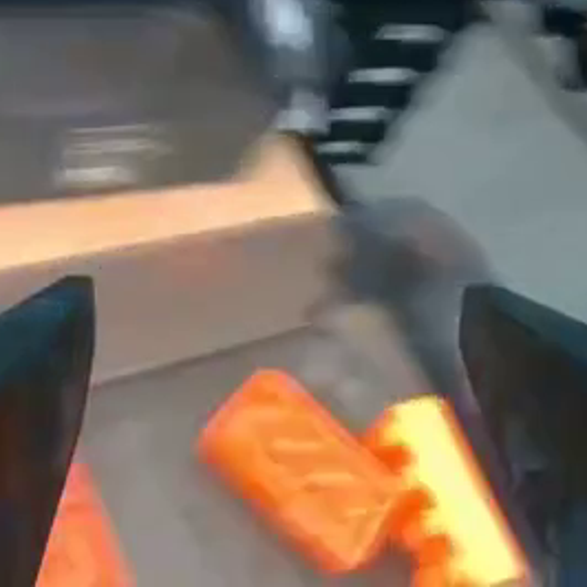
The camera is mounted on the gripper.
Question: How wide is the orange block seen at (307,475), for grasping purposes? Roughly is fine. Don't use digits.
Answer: four centimetres

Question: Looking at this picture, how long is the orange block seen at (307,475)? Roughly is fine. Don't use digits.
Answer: seven centimetres

